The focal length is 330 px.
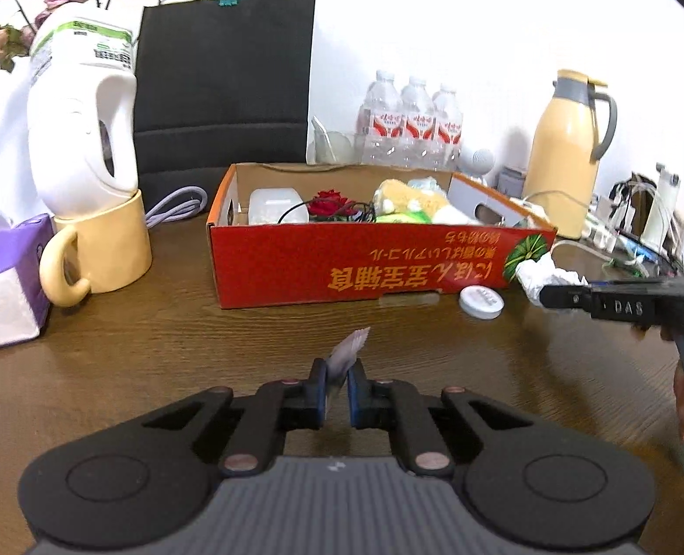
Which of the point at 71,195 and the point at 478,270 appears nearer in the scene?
the point at 71,195

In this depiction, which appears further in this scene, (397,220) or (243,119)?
(243,119)

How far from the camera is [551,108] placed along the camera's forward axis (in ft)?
1.430

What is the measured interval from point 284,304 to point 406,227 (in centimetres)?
11.1

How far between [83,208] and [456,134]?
57.0cm

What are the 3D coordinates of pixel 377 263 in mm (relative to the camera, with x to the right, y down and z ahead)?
(27, -11, 249)

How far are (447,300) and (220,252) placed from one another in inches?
7.56

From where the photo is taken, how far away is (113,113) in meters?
0.236

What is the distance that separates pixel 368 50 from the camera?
0.468m

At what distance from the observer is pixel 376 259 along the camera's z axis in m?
0.247

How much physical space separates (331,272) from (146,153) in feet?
1.120

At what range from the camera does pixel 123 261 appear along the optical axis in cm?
24.7

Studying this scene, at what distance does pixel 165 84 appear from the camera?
337 millimetres

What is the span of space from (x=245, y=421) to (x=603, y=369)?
286mm

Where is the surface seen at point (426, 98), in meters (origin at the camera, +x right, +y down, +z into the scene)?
(0.150, -0.319, 0.505)

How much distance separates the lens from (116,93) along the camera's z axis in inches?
8.70

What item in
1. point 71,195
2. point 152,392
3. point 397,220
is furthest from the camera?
point 397,220

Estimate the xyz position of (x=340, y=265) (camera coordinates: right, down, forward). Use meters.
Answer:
(-0.001, -0.009, 0.243)

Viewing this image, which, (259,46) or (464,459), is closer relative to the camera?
(464,459)

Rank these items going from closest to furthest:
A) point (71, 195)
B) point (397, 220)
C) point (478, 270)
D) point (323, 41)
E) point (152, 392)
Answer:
point (152, 392) < point (71, 195) < point (478, 270) < point (397, 220) < point (323, 41)

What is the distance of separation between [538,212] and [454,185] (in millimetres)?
153

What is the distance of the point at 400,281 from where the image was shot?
0.265m

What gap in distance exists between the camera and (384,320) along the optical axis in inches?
9.77
